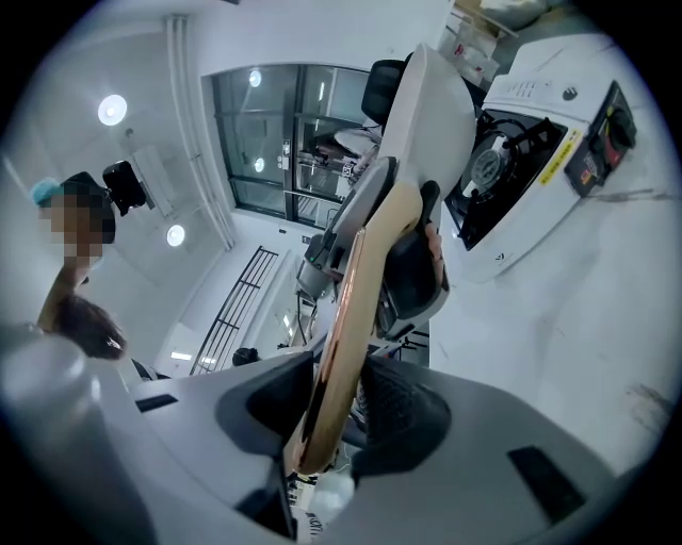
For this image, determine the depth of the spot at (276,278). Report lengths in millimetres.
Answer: approx. 4423mm
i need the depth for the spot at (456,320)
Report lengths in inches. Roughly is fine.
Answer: approx. 10in
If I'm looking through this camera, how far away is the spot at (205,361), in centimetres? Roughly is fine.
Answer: approx. 319cm
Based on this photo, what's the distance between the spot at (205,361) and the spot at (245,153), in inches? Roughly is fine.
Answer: approx. 205in
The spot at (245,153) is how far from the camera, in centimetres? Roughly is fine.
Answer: approx. 285cm
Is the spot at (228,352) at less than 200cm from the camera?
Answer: no
